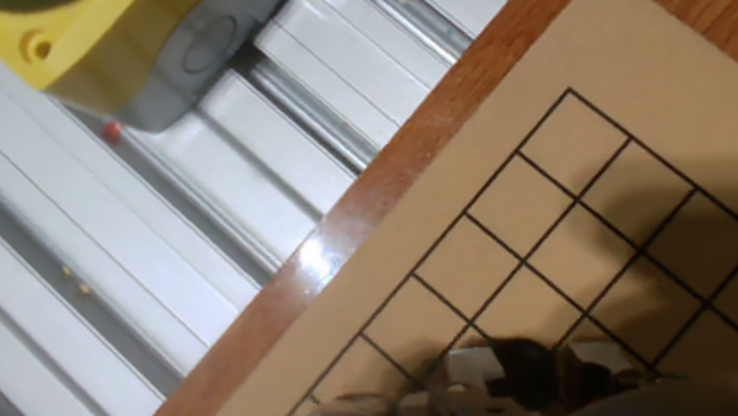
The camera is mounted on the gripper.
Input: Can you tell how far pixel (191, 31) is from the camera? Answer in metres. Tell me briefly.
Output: Pixel (191, 31) sits about 0.224 m away.
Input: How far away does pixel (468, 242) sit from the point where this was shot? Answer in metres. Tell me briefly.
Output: 0.237 m from the camera.
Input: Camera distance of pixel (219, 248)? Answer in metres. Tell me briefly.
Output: Its depth is about 0.254 m.
